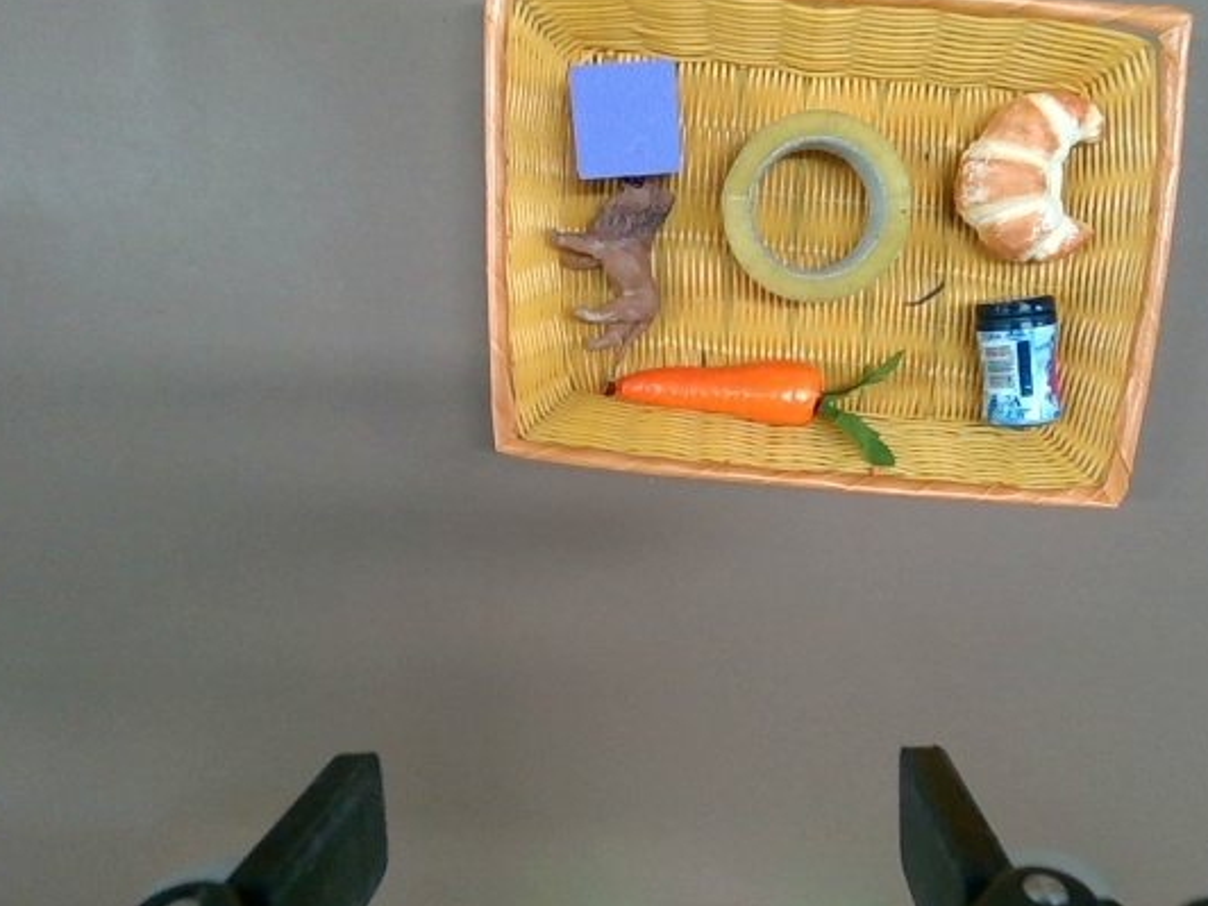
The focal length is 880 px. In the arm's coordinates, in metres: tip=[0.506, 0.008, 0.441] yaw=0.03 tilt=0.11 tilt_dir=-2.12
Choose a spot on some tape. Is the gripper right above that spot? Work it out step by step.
Tape: pixel (829, 132)
Spot straight below the gripper: (717, 404)
Error right in the image ≈ 0.068 m
Error up in the image ≈ 0.164 m
Image right, in the arm's axes = (cos(yaw), sin(yaw)) = (cos(0.03), sin(0.03)) = (1.000, 0.030)
Image up, in the arm's axes = (-sin(yaw), cos(yaw)) = (-0.030, 1.000)
Move = error right × image right + error up × image up = 0.068 × (1.000, 0.030) + 0.164 × (-0.030, 1.000) = (0.063, 0.166) m
Target = tip + move = (0.506, 0.008) + (0.063, 0.166) = (0.569, 0.174) m
Distance to move = √(0.063² + 0.166²) = 0.178 m
Lined up (within 0.02 m)? 0.178 ≥ 0.02, so no
